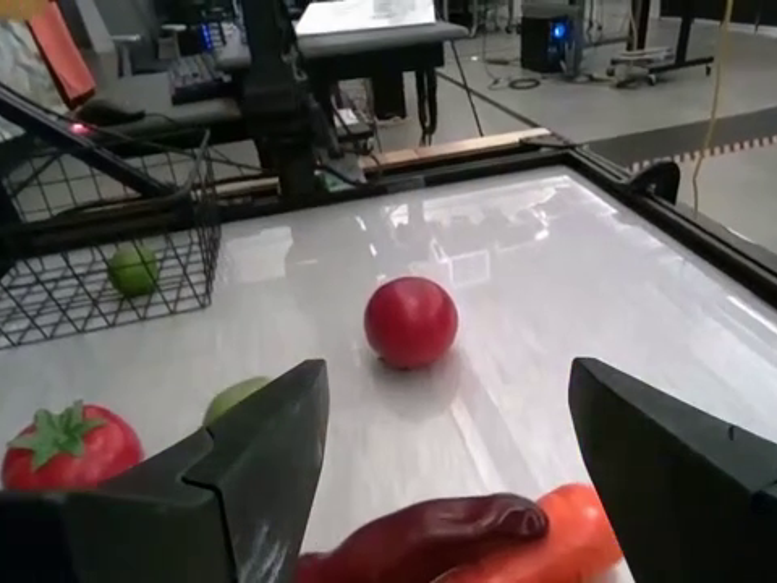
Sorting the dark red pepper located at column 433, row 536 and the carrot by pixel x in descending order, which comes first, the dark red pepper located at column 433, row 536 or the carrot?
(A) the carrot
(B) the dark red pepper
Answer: (A)
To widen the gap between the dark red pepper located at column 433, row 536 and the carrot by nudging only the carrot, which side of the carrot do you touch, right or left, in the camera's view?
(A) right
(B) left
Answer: (B)
